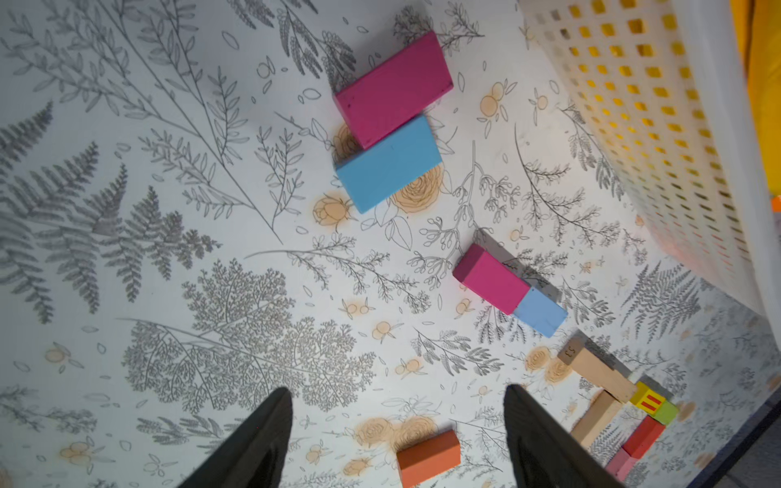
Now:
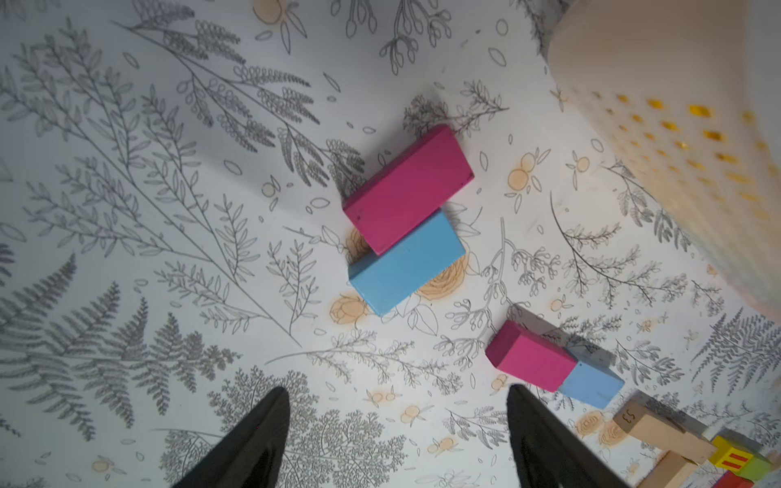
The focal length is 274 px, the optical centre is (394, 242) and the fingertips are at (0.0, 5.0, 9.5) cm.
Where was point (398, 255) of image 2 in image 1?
[382, 151]
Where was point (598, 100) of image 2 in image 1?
[555, 22]
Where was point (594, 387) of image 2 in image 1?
[544, 314]
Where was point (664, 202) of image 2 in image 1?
[603, 144]
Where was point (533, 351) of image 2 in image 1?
[494, 271]
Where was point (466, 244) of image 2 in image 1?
[442, 159]
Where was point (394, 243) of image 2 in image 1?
[380, 139]
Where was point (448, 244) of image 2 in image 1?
[427, 148]
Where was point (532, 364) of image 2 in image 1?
[492, 286]
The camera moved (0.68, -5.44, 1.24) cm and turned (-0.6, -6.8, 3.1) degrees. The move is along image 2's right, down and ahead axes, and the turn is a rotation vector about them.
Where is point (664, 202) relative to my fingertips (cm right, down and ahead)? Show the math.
Same point in image 1: (603, 144)
Lens distortion: small
Without the rotation = (603, 144) rotated by (0.6, 6.8, -3.1) degrees = (654, 117)
Shift in y = 117 - 202 = -85 px
Pixels from centre = 117 - 242 = -125 px
Depth = (focal length * move down - pixels from centre * move ahead) / shift = (274 * (-5.44) - (-125) * 1.24) / (-85) = (-1490.56 - (-155)) / (-85) = -1335.56 / (-85) = 15.7 cm
Right of the camera = (x - centre x) * depth / focal length = (664 - 394) * 15.7 / 274 = 15.5 cm
Down from the camera = (y - centre y) * depth / focal length = (202 - 242) * 15.7 / 274 = -2.3 cm
Offset = (right, down, depth) - fingertips = (15.5, -2.3, 15.7) - (0.0, 5.0, 9.5) = (15.5, -7.3, 6.2) cm
Would closing now pinch that exact spot? no
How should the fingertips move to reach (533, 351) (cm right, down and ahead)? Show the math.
Same point in image 1: (494, 271)
Lens distortion: small
Without the rotation = (494, 271) rotated by (0.6, 6.8, -3.1) degrees = (534, 263)
Shift in y = 263 - 351 = -88 px
Pixels from centre = 263 - 242 = 21 px
Depth = (focal length * move down - pixels from centre * move ahead) / shift = (274 * (-5.44) - 21 * 1.24) / (-88) = (-1490.56 - 26.04) / (-88) = -1516.6 / (-88) = 17.2 cm
Right of the camera: about 8.7 cm
Down from the camera: about 6.5 cm
Offset = (right, down, depth) - fingertips = (8.7, 6.5, 17.2) - (0.0, 5.0, 9.5) = (8.7, 1.5, 7.7) cm
Would closing now pinch that exact spot? no
